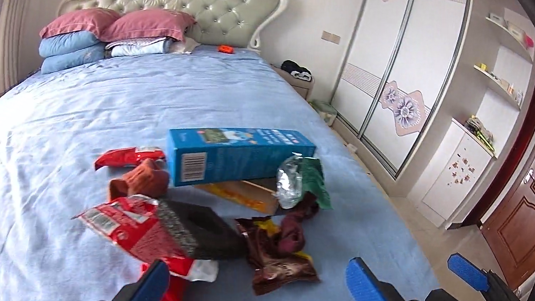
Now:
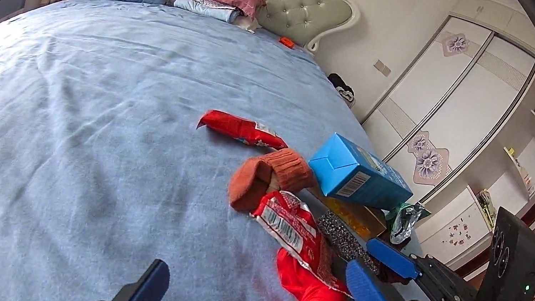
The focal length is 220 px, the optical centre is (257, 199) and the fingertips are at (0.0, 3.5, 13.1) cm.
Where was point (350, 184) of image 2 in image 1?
[187, 168]
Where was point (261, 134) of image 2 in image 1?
[141, 155]
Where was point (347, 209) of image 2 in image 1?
[233, 190]
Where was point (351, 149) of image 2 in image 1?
[178, 136]
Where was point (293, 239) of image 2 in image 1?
[106, 226]
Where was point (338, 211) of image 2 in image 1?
[224, 194]
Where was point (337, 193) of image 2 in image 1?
[183, 180]
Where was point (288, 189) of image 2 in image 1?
[140, 192]
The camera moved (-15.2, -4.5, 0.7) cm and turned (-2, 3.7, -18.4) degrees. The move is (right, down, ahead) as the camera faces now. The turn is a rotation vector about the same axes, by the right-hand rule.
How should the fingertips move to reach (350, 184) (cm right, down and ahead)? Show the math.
Match in image 1: (187, 168)
Lens distortion: small
Corrected for the turn = (187, 168) rotated by (2, -3.7, 18.4) degrees = (186, 136)
Disparity in x = 186 - 350 = -164 px
Pixels from centre = 186 - 257 = -71 px
Depth = (focal length * move right - pixels from centre * move ahead) / disparity = (220 * (-15.2) - (-71) * 0.7) / (-164) = (-3344 - (-49.7)) / (-164) = -3294.3 / (-164) = 20.1 cm
Right of the camera ~ 9.0 cm
Down from the camera ~ -1.5 cm
From the fingertips = (right, down, depth) - fingertips = (9.0, -1.5, 20.1) - (0.0, 3.5, 13.1) = (9.0, -5.0, 7.0) cm
Is that point where the fingertips would close? no
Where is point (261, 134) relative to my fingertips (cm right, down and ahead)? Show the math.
Match in image 1: (141, 155)
Lens distortion: too large to triangulate
Depth by eye ~ 24.6 cm
Right of the camera ~ 0.4 cm
Down from the camera ~ -7.5 cm
From the fingertips = (right, down, depth) - fingertips = (0.4, -7.5, 24.6) - (0.0, 3.5, 13.1) = (0.4, -11.0, 11.5) cm
Is that point where the fingertips would close? no
